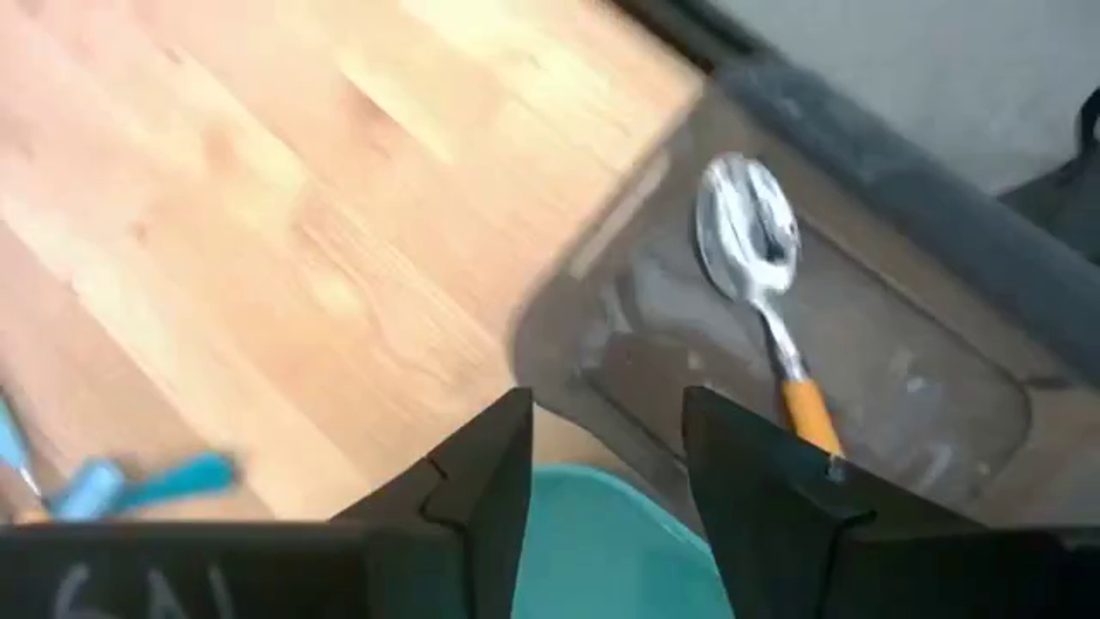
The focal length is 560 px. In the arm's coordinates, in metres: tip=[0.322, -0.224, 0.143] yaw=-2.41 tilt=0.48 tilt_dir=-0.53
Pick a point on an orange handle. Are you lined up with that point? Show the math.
Orange handle: at (803, 398)
Where the gripper would land: (628, 387)
Offset right in the image ≈ 0.073 m
Offset up in the image ≈ -0.004 m
Image right, in the arm's axes = (cos(yaw), sin(yaw)) = (cos(-2.41), sin(-2.41)) = (-0.744, -0.668)
Image up, in the arm's axes = (-sin(yaw), cos(yaw)) = (0.668, -0.744)
Move = offset right * image right + offset up * image up = 0.073 * (-0.744, -0.668) + (-0.004) * (0.668, -0.744) = (-0.057, -0.046) m
New position = tip + move = (0.322, -0.224) + (-0.057, -0.046) = (0.265, -0.270) m
Distance to move = sqrt((-0.057)^2 + (-0.046)^2) = 0.073 m
Lined up (within 0.02 m)? 0.073 >= 0.02, so no
